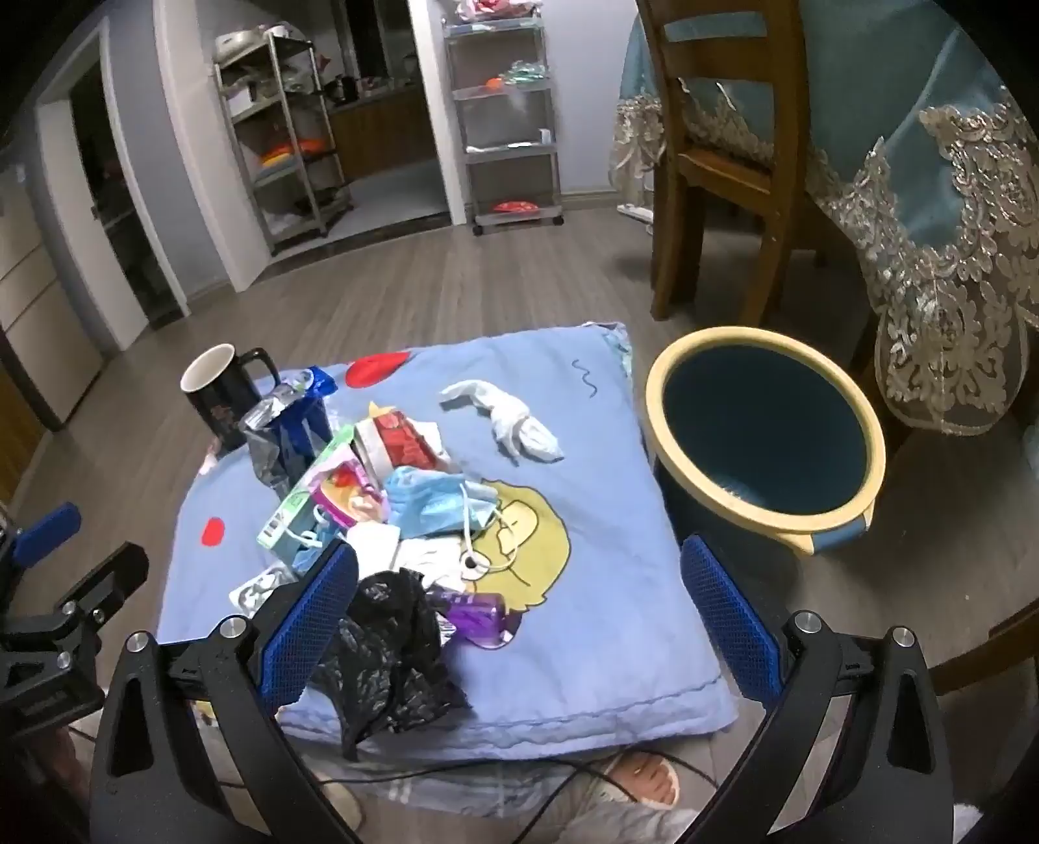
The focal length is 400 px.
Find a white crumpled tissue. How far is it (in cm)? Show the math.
Pixel: (520, 416)
Edges: (493, 435), (521, 400)
Apparent span = sqrt((521 - 493)**2 + (435 - 400)**2) = 45 px
True span ~ 4.3 cm
Distance from the camera = focal length * true span / apparent span = 400 * 4.3 / 45 = 38.2 cm
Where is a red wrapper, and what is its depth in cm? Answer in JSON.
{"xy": [403, 442], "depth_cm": 32.0}
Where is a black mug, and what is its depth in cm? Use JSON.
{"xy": [221, 397], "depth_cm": 35.2}
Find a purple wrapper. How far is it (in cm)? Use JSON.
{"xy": [484, 617], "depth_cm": 23.8}
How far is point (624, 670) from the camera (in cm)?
22.3
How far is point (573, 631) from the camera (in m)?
0.25
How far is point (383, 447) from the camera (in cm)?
30.7
